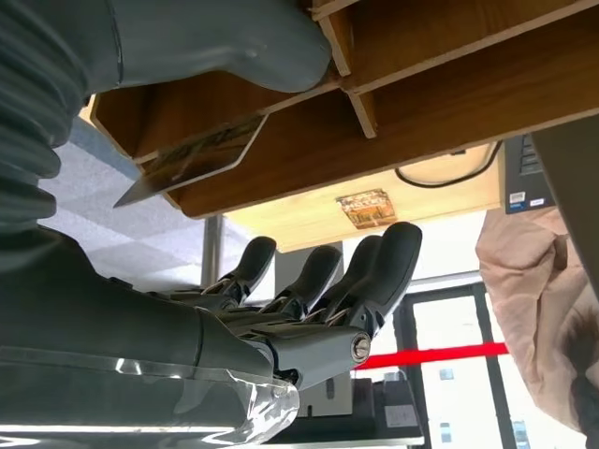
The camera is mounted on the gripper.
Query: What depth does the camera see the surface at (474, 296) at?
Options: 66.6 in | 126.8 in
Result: 126.8 in
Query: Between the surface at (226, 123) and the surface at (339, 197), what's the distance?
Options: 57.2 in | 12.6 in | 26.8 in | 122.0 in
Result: 12.6 in
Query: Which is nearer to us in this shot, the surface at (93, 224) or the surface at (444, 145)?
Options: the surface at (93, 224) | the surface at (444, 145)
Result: the surface at (444, 145)
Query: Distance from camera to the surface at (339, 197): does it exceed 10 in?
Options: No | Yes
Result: Yes
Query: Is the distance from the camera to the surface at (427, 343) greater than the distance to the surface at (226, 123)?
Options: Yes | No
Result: Yes
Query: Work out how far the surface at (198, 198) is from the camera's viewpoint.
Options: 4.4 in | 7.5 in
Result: 7.5 in
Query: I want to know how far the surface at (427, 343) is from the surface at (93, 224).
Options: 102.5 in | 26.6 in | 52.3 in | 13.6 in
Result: 102.5 in
